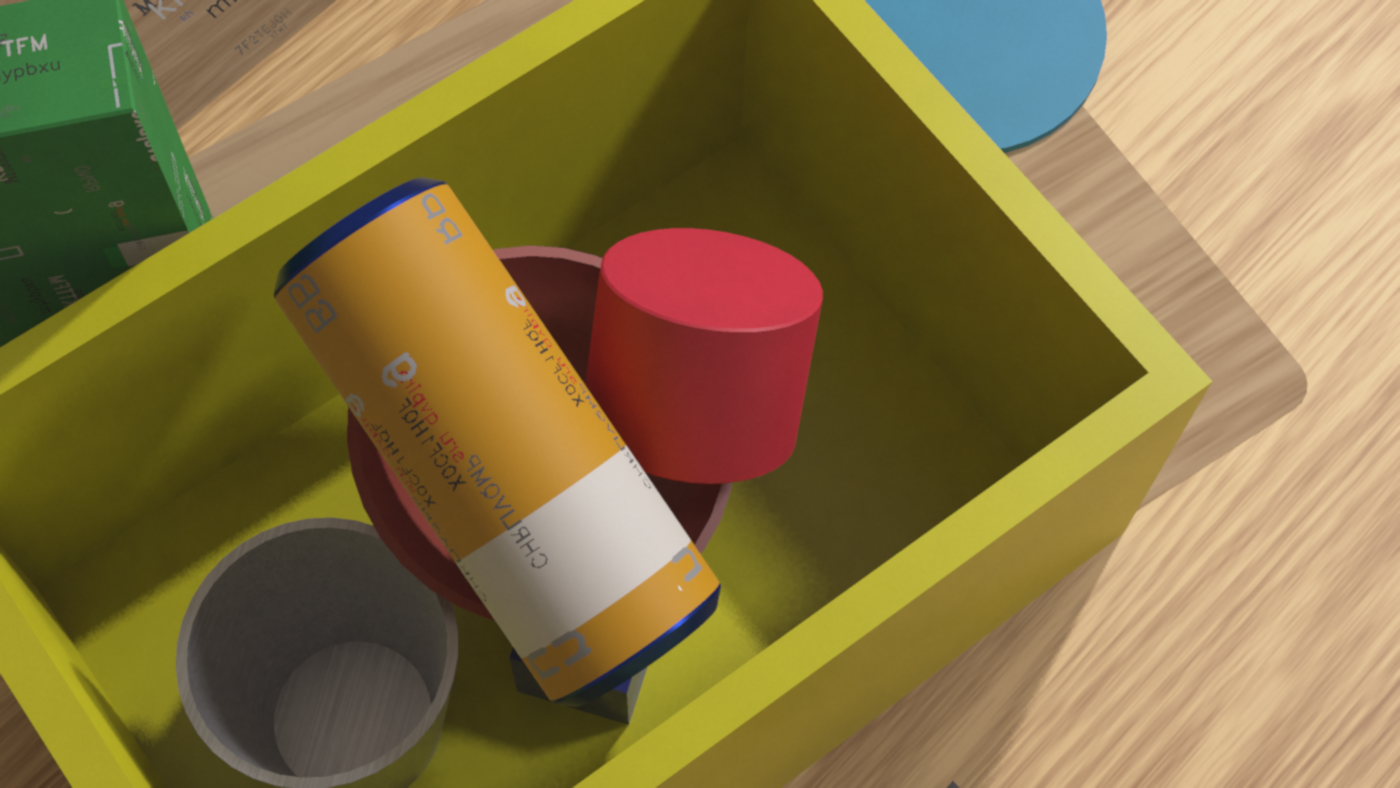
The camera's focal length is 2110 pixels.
> I'm curious how wide the can located at (497,441) is.
Approximately 52 mm.
> Give me the width of the cylinder located at (703,352), please.
Approximately 58 mm.
> The can located at (497,441): how long?
Approximately 133 mm.
> Compute the depth of the cylinder located at (703,352) in camera coordinates.
Approximately 536 mm.
